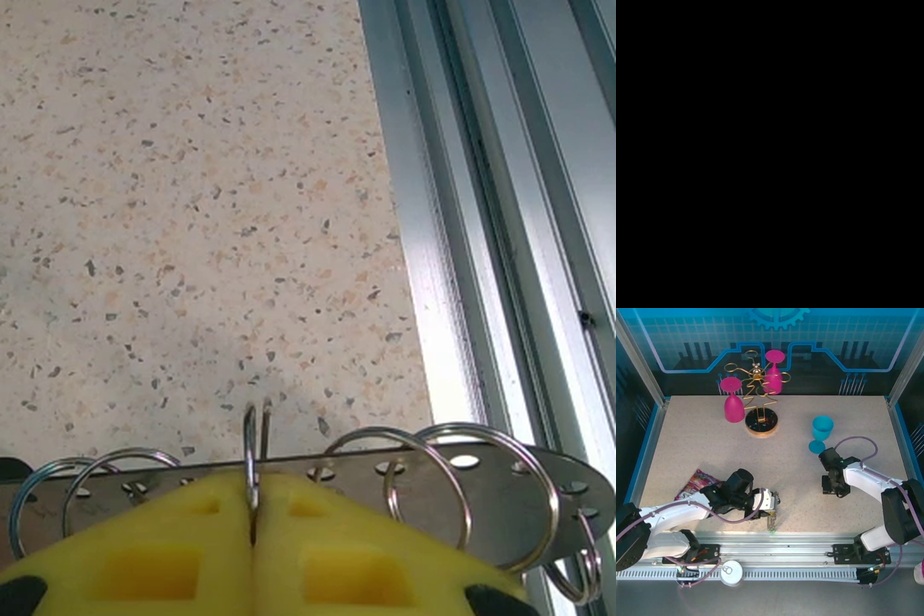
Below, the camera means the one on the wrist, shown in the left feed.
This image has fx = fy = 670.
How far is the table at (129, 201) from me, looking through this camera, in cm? about 21.0 cm
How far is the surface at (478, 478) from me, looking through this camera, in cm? about 12.1 cm
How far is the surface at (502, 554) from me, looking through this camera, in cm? about 12.4 cm
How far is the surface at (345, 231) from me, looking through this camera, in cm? about 20.9 cm
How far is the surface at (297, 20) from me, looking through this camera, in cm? about 23.9 cm
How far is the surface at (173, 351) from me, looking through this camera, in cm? about 19.3 cm
